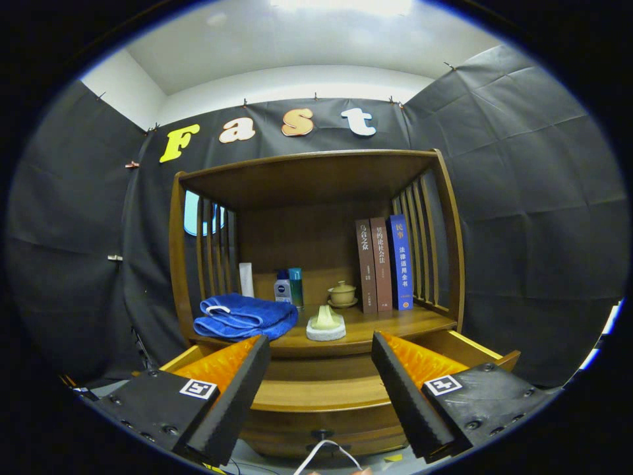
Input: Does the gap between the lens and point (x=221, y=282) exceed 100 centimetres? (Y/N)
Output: N
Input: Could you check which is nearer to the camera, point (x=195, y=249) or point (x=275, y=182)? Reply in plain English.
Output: Between point (x=195, y=249) and point (x=275, y=182), the lens is nearest to point (x=275, y=182).
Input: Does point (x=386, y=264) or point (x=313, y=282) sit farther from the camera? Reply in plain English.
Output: For point (x=386, y=264) versus point (x=313, y=282), the deeper object is point (x=313, y=282).
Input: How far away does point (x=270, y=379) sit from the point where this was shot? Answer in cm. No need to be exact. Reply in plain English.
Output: Along the camera's viewing axis, point (x=270, y=379) is 34 centimetres out.
